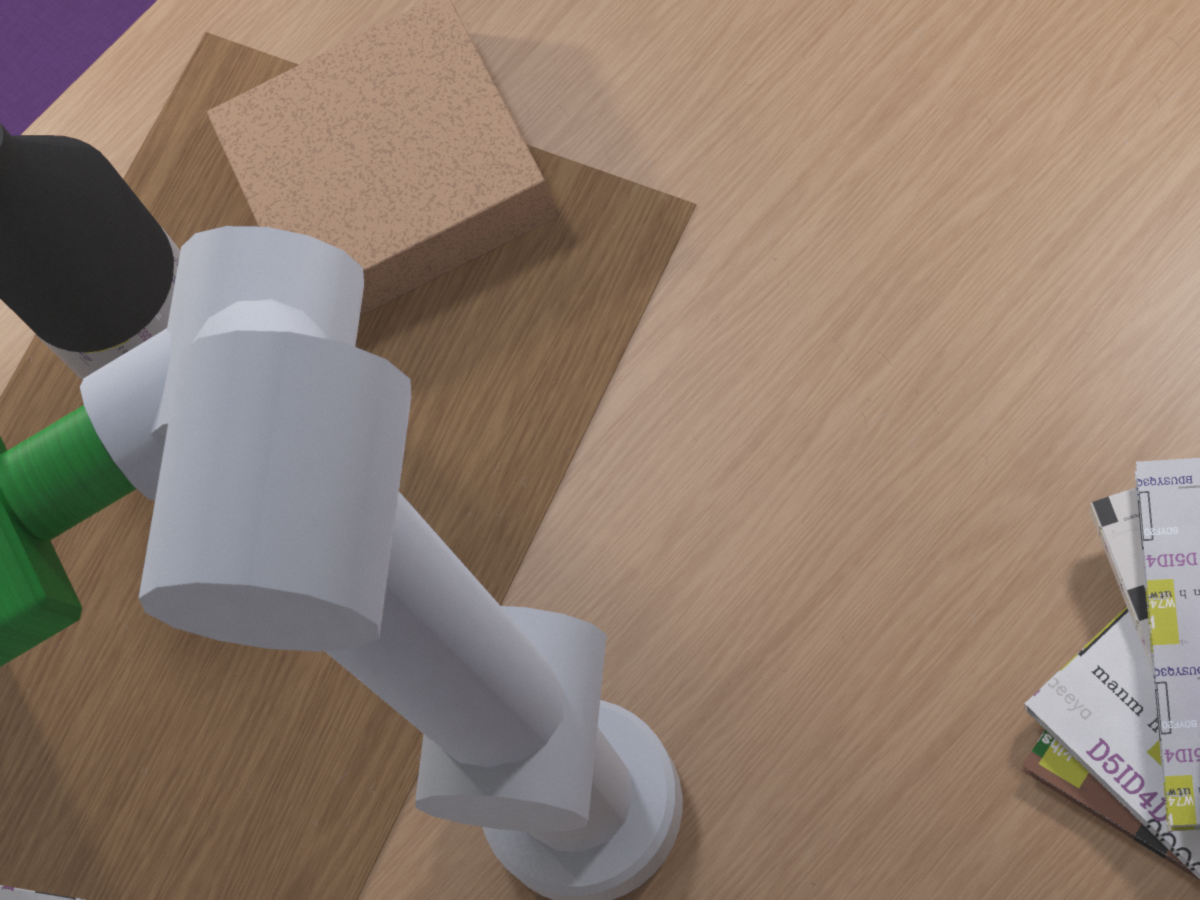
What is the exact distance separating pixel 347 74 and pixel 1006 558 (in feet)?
1.59

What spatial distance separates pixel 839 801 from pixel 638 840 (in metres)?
0.11

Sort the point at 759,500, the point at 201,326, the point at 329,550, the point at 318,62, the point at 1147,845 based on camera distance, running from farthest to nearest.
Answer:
the point at 318,62, the point at 759,500, the point at 1147,845, the point at 201,326, the point at 329,550

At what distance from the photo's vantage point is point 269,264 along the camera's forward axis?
0.97m

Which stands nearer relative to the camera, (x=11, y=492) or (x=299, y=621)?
(x=299, y=621)

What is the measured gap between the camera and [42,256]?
114.7 cm

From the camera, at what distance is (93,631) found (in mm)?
1346

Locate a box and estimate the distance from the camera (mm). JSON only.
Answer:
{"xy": [388, 153], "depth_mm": 1367}

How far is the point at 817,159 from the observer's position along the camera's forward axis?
137.3cm

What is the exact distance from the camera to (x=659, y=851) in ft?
4.00

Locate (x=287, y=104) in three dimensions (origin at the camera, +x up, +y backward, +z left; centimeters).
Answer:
(20.6, -139.1, 18.7)

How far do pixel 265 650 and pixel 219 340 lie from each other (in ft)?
1.88

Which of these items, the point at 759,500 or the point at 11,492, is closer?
the point at 11,492

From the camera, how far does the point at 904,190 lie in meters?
1.36

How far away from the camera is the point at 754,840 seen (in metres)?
1.24

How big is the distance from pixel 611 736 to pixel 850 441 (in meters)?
0.22

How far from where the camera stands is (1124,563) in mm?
1212

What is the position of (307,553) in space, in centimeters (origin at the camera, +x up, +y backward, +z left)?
(-3.3, -74.6, 9.4)
